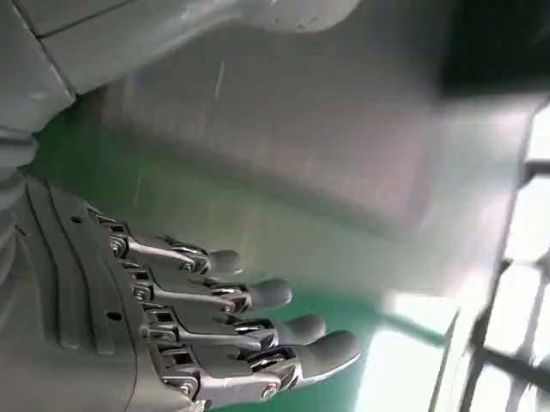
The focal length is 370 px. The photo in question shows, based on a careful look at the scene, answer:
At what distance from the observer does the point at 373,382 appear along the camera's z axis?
528 millimetres

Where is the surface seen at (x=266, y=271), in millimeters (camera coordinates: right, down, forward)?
(-7, 60, 338)

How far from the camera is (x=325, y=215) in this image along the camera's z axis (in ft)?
1.17

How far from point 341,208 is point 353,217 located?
0.02 meters

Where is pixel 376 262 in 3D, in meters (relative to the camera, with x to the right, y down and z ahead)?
(0.117, 0.064, 0.424)

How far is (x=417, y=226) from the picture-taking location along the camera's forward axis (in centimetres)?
44.7

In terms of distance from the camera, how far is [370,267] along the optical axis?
1.381 ft

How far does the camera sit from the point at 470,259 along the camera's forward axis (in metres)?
0.56

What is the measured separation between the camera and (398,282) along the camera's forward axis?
0.46 meters

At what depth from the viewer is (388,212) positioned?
1.321 feet

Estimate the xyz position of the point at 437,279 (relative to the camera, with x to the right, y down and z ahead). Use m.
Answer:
(0.229, 0.103, 0.519)

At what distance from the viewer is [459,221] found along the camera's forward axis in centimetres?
50.7

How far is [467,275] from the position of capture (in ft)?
1.88

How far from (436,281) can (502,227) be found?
189mm
